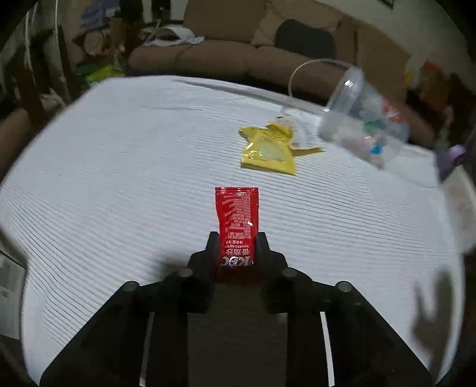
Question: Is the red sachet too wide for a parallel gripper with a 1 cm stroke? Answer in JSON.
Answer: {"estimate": true}

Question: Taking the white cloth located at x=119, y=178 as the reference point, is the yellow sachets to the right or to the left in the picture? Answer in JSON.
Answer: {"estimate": "right"}

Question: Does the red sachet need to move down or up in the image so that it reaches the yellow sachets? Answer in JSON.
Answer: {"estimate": "up"}

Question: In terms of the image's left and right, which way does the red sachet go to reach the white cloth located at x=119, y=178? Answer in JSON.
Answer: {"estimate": "left"}

